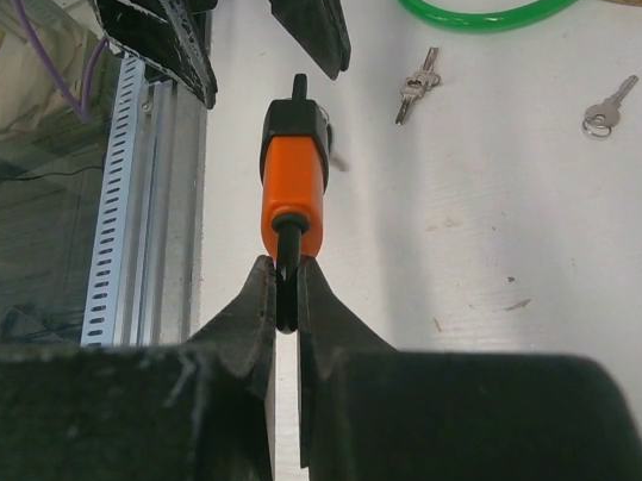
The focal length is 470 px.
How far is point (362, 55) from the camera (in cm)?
40.0
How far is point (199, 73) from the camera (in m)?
0.177
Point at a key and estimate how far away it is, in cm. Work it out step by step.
Pixel: (603, 117)
Edge pixels: (589, 134), (634, 75)
Apparent size = √((634 − 589)² + (134 − 75)²) = 74 px
True size ≈ 4.9 cm
Distance from the camera = focal length × true size ÷ apparent size = 470 × 4.9 ÷ 74 = 31.1 cm
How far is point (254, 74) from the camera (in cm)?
44.5
